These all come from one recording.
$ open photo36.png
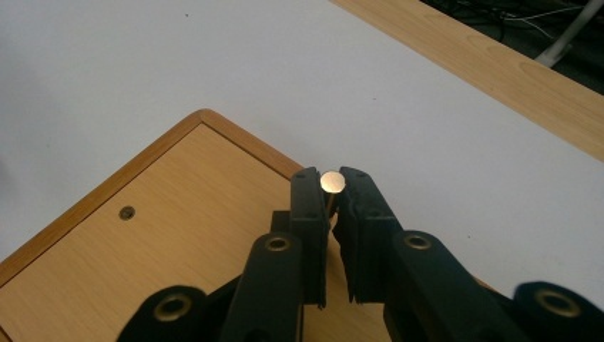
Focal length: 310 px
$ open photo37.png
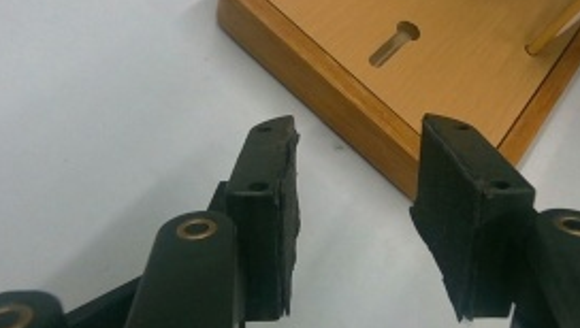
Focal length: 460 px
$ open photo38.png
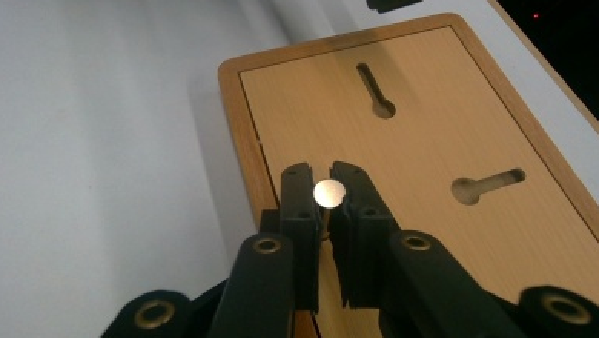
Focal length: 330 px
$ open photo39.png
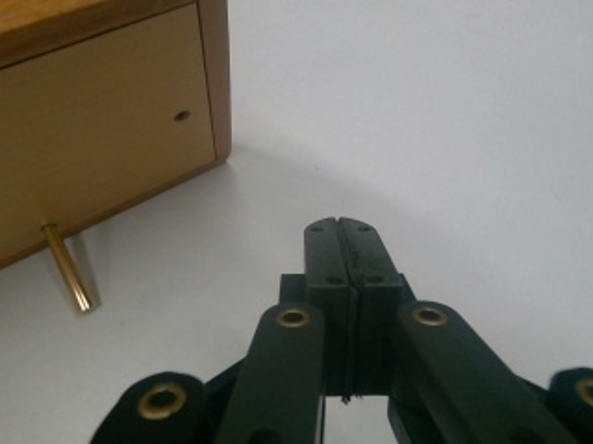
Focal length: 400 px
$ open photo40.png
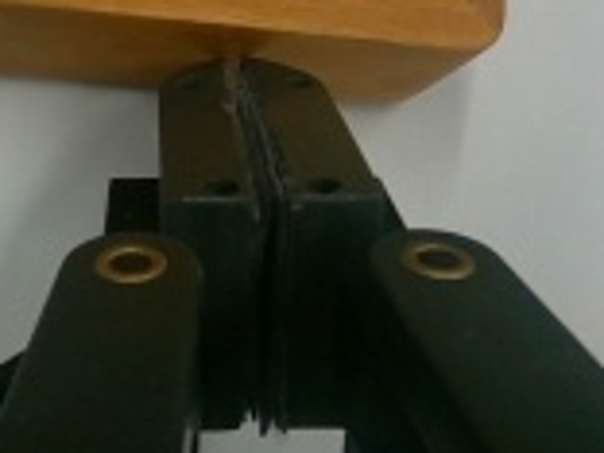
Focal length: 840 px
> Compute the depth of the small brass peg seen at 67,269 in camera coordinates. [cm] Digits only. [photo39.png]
16.7
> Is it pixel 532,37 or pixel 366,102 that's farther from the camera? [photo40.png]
pixel 532,37
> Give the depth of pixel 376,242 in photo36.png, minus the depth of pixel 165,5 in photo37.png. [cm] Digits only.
-10.1
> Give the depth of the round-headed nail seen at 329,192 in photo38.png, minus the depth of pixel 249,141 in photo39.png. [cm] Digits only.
-13.1
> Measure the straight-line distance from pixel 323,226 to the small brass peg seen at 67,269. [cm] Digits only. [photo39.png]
12.0
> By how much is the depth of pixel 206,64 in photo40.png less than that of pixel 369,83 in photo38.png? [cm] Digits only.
4.2
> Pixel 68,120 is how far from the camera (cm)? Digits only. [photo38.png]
12.2
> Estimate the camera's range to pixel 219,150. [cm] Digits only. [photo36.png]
13.9
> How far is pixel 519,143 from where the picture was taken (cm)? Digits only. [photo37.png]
17.7
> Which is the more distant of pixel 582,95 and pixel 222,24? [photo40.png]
pixel 582,95
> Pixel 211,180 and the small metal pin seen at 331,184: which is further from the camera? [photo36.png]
pixel 211,180
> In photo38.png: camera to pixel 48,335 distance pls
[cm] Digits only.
9.1
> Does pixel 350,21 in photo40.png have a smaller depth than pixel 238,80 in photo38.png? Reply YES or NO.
YES
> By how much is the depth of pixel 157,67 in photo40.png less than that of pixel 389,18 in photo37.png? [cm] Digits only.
9.3
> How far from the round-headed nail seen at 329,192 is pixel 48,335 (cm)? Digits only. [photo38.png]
8.9
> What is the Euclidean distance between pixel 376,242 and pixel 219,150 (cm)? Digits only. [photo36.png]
8.8
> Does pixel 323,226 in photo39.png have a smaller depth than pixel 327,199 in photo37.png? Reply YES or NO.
YES
